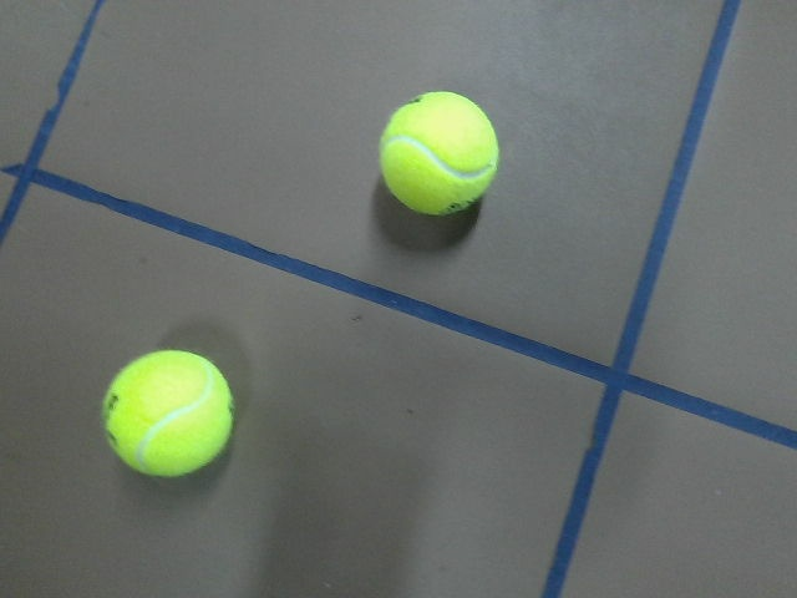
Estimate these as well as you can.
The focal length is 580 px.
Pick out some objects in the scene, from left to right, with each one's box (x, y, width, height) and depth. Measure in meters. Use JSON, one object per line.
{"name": "yellow tennis ball", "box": [102, 350, 132, 127], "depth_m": 0.288}
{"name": "yellow tennis ball", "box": [380, 91, 119, 125], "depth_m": 0.292}

